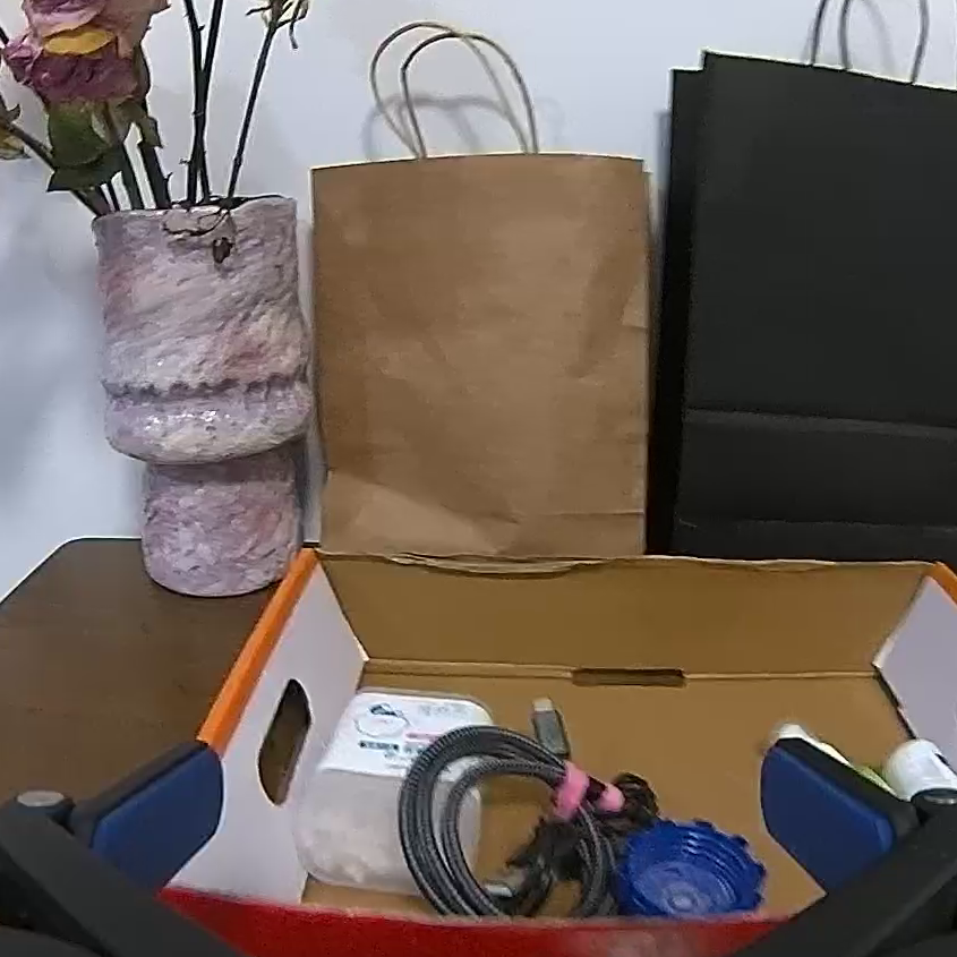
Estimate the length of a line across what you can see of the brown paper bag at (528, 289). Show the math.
Actual size ≈ 20.6 cm
Endpoints: (315, 289), (646, 289)
Size in pixels = 646 - 315 = 331 px
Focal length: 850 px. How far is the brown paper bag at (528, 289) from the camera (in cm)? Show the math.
Distance from the camera = focal length × actual size / size in pixels = 850 × 20.6 / 331 = 52.9 cm
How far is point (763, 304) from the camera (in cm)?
43.6
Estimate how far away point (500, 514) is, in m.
0.523
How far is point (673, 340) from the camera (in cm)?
48.5
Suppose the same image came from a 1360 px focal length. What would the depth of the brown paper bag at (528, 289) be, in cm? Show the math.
Distance from the camera = focal length × actual size / size in pixels = 1360 × 20.6 / 331 = 84.6 cm
